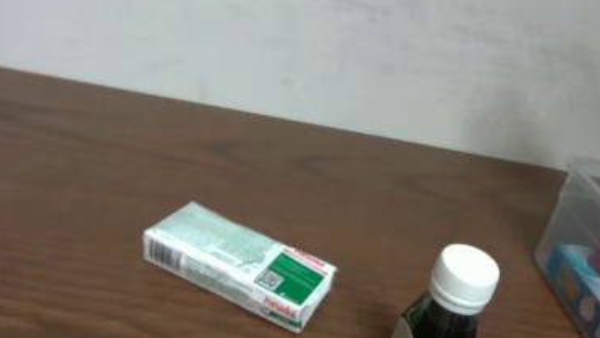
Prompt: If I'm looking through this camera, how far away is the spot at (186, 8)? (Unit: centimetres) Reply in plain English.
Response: Relative to the camera, the spot at (186, 8) sits at a depth of 56.1 centimetres.

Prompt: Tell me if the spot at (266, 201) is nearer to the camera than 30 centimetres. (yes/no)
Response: No.

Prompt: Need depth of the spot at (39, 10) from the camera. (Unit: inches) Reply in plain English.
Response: Seen from the camera, the spot at (39, 10) lies at a depth of 22.3 inches.

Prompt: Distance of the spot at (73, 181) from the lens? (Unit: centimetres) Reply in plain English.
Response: In this image, the depth of the spot at (73, 181) is roughly 43.9 centimetres.

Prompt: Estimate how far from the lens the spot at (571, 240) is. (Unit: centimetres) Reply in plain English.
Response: The camera is separated from the spot at (571, 240) by 41.2 centimetres.

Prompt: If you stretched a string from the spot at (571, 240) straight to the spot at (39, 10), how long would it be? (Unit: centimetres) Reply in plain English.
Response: The spot at (39, 10) lies at a distance from the spot at (571, 240) of about 55.1 centimetres.

